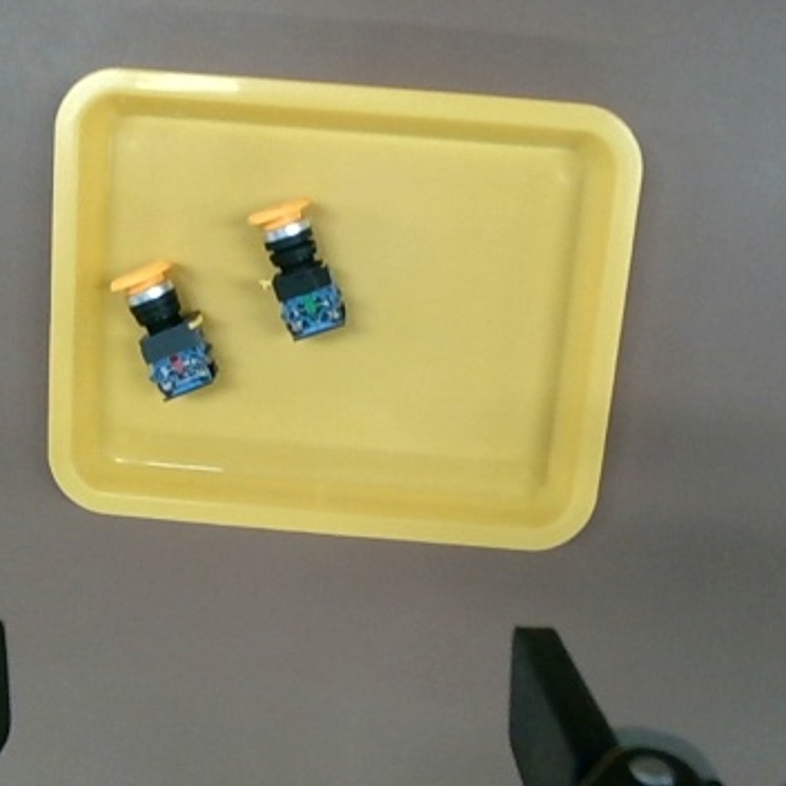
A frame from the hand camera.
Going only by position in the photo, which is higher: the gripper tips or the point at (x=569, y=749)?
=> the gripper tips
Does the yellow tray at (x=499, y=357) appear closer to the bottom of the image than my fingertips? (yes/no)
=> no
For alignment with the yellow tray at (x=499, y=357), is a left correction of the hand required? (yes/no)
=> no
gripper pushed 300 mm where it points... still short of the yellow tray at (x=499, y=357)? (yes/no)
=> yes
